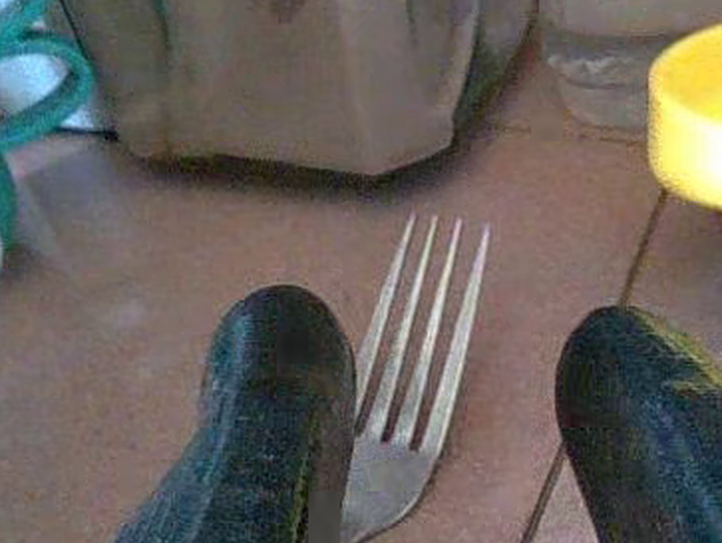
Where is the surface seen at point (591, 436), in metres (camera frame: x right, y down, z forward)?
(0.025, 0.018, 0.084)

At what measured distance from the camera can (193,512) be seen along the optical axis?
61mm

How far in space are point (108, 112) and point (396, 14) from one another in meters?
0.11

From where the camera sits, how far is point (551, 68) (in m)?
0.24

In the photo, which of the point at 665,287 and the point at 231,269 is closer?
the point at 665,287

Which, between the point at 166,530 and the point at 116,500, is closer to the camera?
the point at 166,530

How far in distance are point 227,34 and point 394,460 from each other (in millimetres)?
116

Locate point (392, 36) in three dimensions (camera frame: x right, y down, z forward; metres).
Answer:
(0.008, -0.057, 0.197)

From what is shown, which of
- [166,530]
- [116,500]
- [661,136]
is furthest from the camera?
[116,500]

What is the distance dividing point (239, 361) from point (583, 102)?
0.598 ft

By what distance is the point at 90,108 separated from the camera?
10.13 inches

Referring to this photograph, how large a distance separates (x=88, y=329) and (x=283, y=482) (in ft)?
0.52

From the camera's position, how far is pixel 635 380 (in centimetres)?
7.9

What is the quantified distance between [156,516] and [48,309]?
0.17m

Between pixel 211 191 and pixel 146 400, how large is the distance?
80mm

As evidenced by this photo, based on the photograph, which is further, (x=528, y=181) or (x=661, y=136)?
(x=528, y=181)

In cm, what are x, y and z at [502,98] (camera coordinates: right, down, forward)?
(4.5, -5.4, 25.2)

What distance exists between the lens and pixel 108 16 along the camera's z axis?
22.1 centimetres

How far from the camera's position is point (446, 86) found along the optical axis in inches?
8.40

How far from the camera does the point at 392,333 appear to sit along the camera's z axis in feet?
0.61

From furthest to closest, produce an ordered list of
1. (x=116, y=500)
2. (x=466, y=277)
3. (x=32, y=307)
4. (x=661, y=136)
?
1. (x=32, y=307)
2. (x=466, y=277)
3. (x=116, y=500)
4. (x=661, y=136)

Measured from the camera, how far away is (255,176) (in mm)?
247

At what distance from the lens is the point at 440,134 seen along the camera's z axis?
0.22 metres
